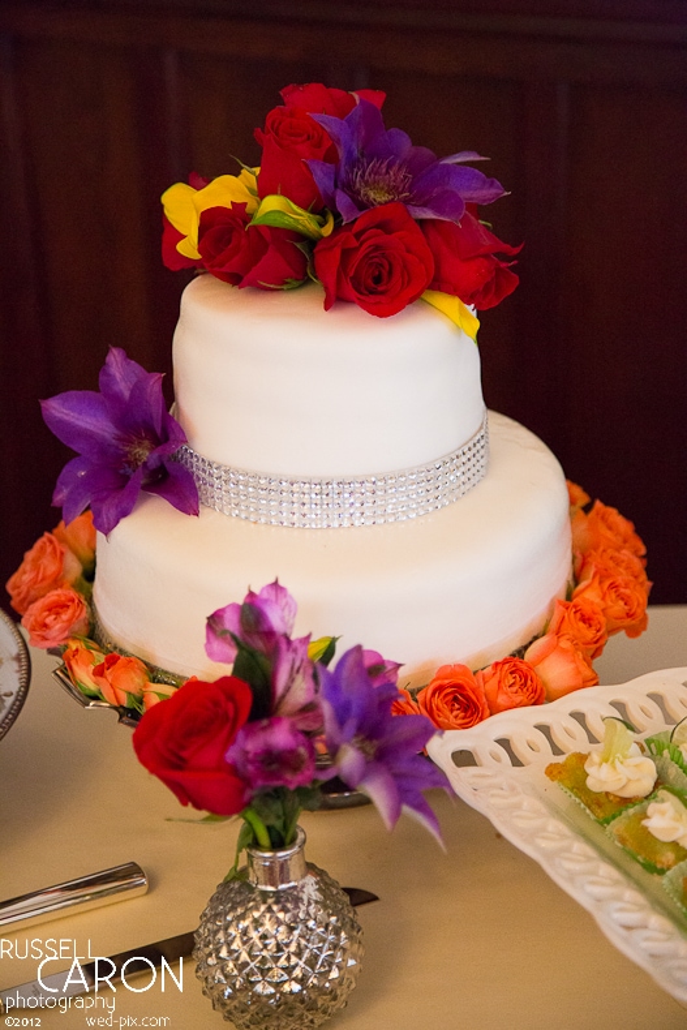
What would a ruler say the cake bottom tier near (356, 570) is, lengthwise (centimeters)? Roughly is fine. 24
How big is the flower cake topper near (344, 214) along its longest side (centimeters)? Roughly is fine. 17
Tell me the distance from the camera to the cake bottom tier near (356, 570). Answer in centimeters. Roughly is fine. 87
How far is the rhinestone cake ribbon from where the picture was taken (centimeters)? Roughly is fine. 88
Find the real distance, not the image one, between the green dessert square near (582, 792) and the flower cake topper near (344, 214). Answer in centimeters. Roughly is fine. 29
